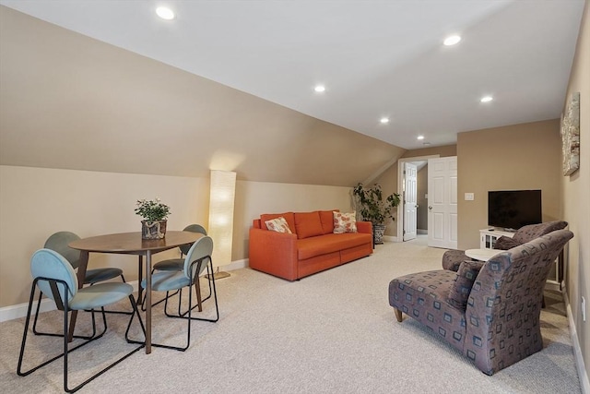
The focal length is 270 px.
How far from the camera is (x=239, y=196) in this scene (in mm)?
4512

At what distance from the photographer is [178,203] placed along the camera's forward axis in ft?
12.4

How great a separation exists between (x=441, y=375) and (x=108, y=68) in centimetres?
349

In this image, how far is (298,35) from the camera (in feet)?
6.72

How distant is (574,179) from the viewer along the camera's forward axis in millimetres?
2365

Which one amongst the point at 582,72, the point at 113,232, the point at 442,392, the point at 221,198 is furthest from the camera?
the point at 221,198

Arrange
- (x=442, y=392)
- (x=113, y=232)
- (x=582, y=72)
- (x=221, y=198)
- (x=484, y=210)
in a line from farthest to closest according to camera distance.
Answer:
(x=484, y=210), (x=221, y=198), (x=113, y=232), (x=582, y=72), (x=442, y=392)

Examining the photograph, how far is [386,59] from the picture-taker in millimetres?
2434

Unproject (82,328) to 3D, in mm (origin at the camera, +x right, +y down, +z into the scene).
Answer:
(-1917, 1181, 2422)

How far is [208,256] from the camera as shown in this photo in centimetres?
250

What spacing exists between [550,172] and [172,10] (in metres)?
5.44

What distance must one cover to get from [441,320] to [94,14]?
3291mm

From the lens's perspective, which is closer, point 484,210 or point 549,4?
point 549,4

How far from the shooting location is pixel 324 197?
6.19 metres

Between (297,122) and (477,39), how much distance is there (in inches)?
93.4

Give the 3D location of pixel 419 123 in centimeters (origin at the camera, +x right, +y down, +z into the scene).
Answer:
(208, -123, 446)

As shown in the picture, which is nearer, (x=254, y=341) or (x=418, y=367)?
(x=418, y=367)

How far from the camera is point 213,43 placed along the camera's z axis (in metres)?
2.16

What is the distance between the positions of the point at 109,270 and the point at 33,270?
96 cm

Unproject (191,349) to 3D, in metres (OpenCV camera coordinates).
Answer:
(-0.80, 1.18, 2.08)

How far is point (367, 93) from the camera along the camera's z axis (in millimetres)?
3221

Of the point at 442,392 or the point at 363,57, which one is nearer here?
the point at 442,392

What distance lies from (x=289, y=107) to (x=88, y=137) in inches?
91.6
